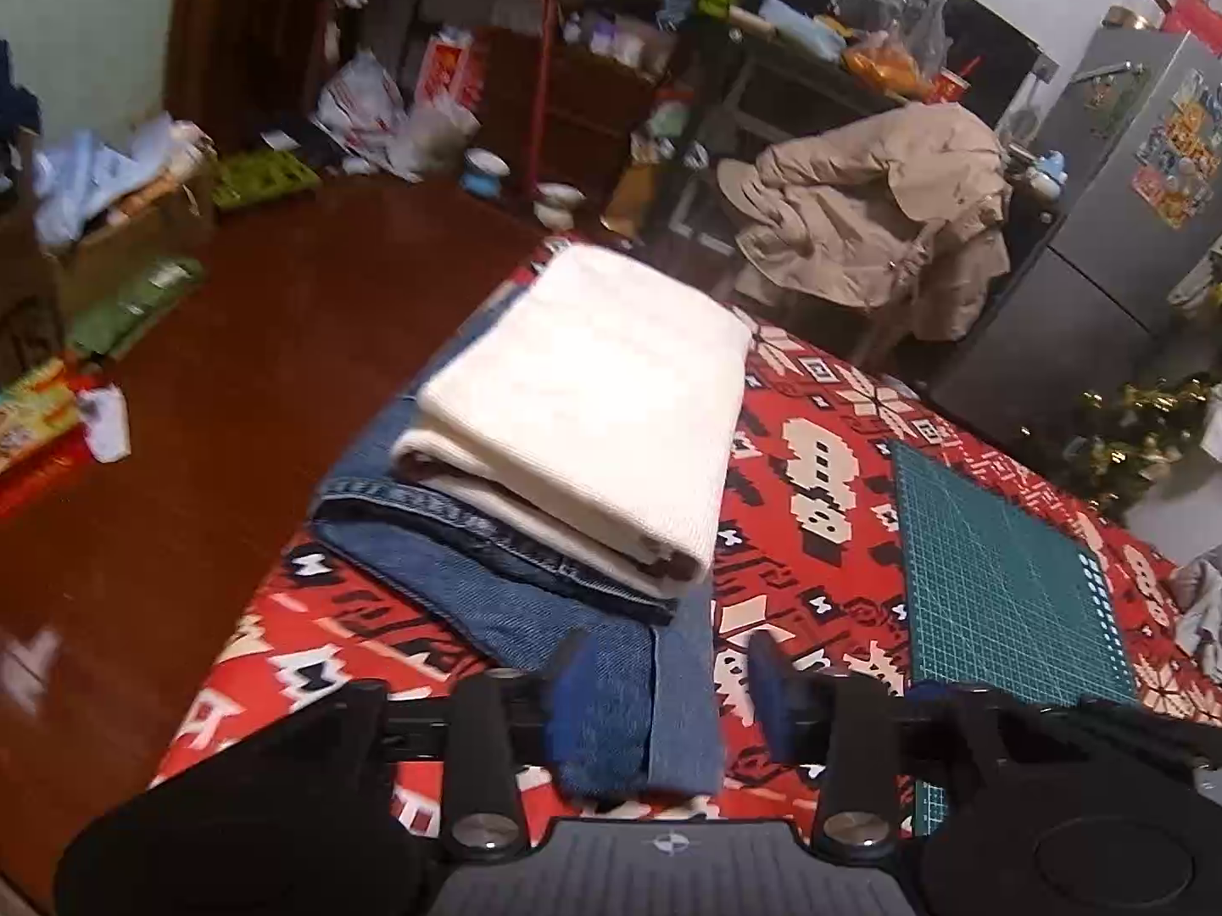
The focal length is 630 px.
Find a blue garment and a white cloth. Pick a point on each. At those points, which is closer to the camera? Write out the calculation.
Blue garment: at (633, 712), depth ~ 24.8 cm
White cloth: at (587, 421), depth ~ 27.5 cm
Depths: 24.8 < 27.5
Closer to the camera: blue garment
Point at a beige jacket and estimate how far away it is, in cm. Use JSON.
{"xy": [888, 207], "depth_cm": 100.5}
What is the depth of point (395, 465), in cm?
25.7
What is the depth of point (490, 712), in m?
0.09
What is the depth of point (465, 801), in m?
0.07
